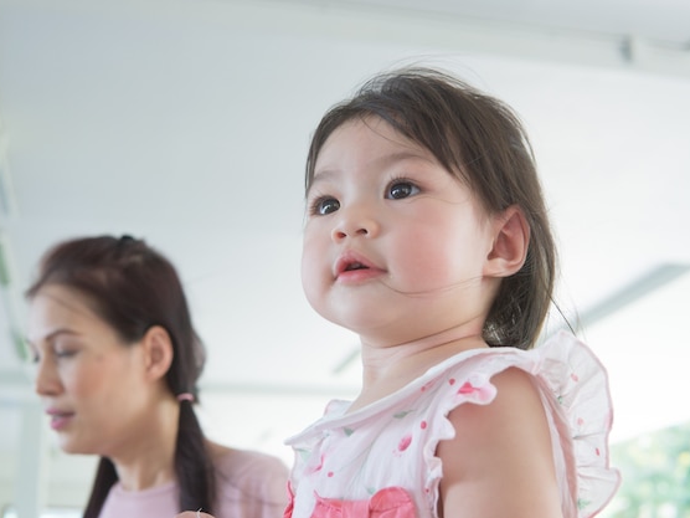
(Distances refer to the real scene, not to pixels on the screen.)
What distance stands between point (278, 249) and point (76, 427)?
2.84 m

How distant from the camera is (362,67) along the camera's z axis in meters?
2.71

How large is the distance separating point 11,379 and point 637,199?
14.1 feet

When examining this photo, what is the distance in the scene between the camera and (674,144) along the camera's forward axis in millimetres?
3267

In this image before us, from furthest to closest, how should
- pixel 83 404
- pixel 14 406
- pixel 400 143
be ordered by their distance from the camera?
pixel 14 406 > pixel 83 404 > pixel 400 143

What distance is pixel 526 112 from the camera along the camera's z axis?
2985 millimetres

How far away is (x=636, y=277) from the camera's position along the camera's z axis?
475 centimetres

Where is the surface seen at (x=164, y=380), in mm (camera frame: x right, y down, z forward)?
(-281, 189, 1581)

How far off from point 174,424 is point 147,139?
5.85 ft

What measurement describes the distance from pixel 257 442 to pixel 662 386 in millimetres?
3528

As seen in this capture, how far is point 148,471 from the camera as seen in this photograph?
154 centimetres

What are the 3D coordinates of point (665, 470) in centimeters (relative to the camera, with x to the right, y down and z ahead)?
(360, 237, 1144)

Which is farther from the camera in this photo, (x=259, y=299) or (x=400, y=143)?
(x=259, y=299)

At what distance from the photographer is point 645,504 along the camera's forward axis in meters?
11.6

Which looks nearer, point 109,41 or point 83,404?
point 83,404

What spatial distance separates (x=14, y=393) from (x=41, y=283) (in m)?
5.56

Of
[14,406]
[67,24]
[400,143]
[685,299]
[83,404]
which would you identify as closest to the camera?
[400,143]

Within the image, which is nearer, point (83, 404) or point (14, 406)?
point (83, 404)

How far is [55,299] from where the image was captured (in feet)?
5.04

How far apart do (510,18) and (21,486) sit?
15.3 feet

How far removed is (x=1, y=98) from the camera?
2918mm

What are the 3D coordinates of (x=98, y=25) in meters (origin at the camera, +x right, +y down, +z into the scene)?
(-0.61, -0.58, 2.51)

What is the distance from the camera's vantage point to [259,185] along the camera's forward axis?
3.55 metres
